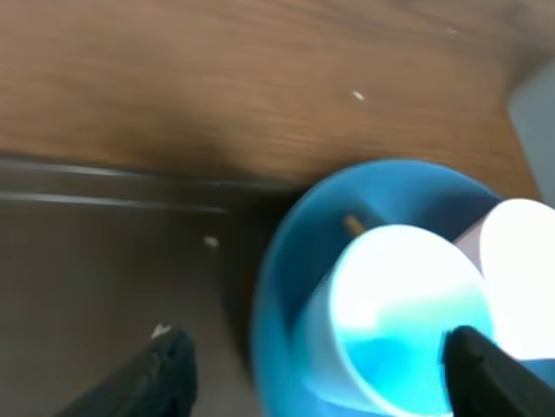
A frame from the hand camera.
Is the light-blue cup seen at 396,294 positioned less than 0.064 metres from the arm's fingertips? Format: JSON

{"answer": false}

